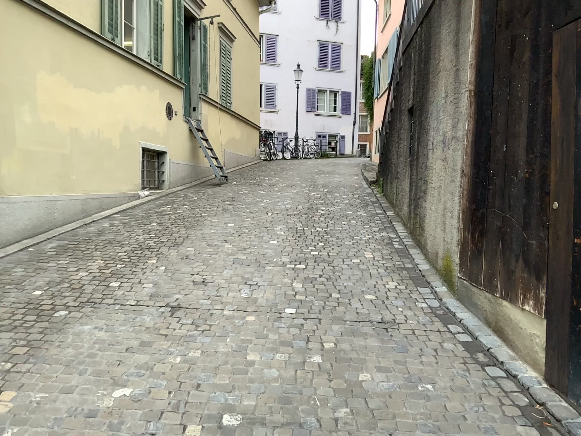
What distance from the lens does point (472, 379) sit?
3.03 metres

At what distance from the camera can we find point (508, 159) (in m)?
3.42

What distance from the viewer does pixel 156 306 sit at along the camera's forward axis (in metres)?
3.97

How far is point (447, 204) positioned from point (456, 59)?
136cm

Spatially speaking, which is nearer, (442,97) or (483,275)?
(483,275)

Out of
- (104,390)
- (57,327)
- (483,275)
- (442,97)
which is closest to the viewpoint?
(104,390)

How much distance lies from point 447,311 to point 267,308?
1572mm

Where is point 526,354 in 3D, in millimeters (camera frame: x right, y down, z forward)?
(1566, 884, 3148)

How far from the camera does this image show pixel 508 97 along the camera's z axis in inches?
135

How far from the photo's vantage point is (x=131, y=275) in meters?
4.69

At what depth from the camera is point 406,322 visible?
3.91 metres

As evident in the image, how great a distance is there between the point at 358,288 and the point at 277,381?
193cm

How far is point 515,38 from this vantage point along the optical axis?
3361 mm

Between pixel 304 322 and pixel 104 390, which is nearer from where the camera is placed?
pixel 104 390

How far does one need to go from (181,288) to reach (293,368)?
1689 mm

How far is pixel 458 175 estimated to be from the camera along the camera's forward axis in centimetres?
433

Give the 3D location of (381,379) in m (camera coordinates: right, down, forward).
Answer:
(0.59, 0.99, 2.98)

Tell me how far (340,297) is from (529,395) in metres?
1.82

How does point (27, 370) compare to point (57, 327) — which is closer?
point (27, 370)

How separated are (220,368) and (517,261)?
6.87 feet

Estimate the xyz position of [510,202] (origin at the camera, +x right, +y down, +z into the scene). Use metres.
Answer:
(1.57, -0.11, 3.38)

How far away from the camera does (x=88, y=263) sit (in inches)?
194

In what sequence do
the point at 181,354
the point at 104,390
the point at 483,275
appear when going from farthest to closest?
the point at 483,275 > the point at 181,354 > the point at 104,390
